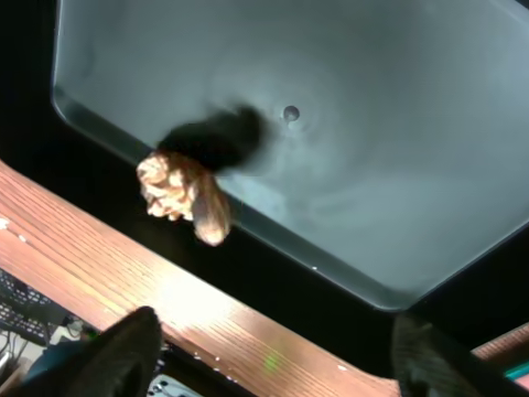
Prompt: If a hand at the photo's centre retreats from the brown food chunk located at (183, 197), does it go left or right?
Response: right

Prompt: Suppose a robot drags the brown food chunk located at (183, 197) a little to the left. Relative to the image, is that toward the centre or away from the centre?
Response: away from the centre

